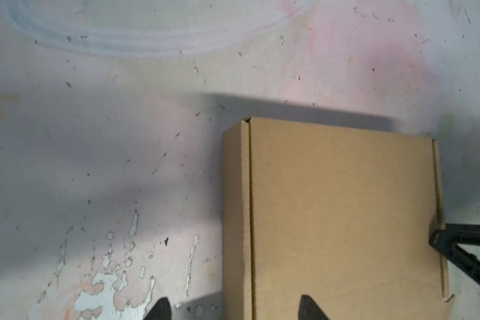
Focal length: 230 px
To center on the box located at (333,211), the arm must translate right.
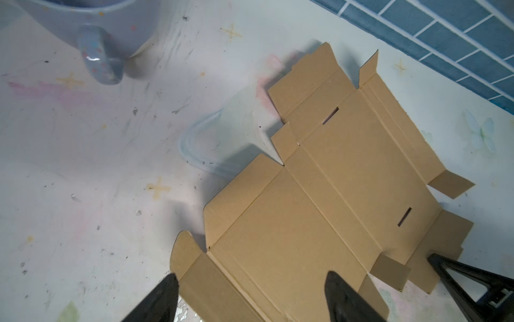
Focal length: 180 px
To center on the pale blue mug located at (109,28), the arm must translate left.
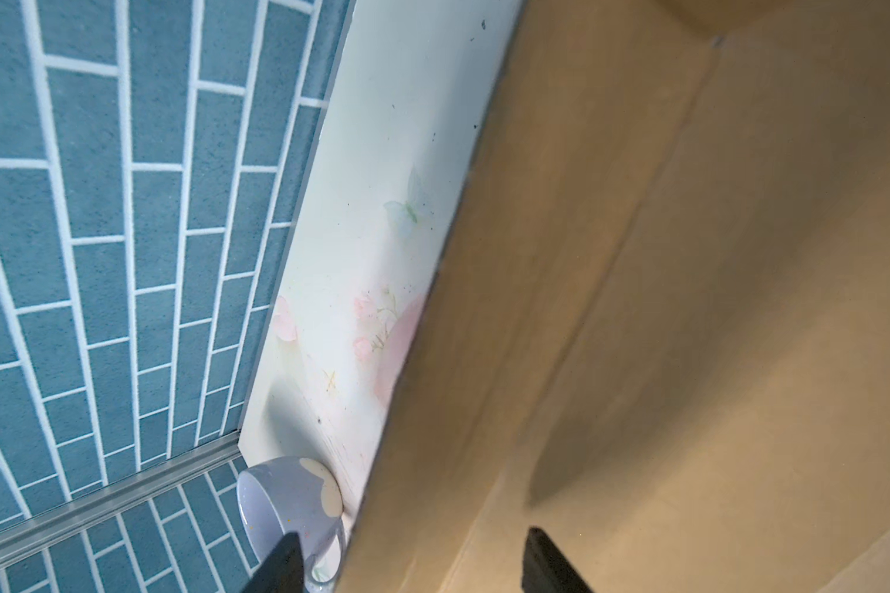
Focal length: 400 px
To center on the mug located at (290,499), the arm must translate left.
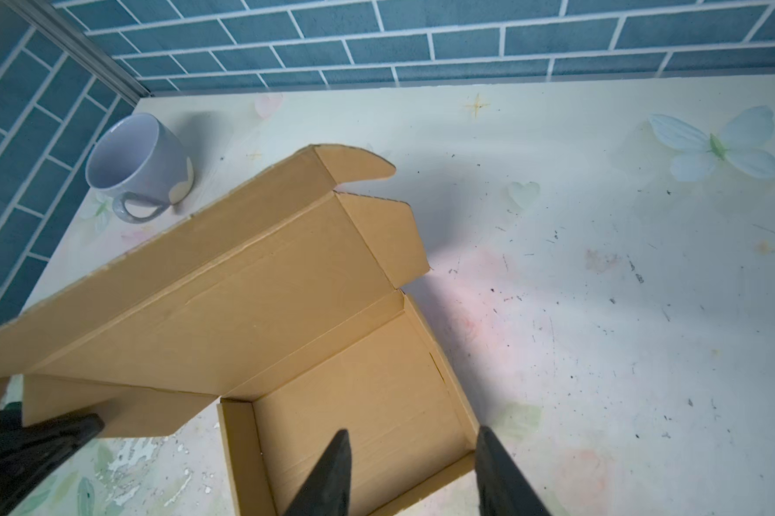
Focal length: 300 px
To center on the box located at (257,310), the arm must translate left.
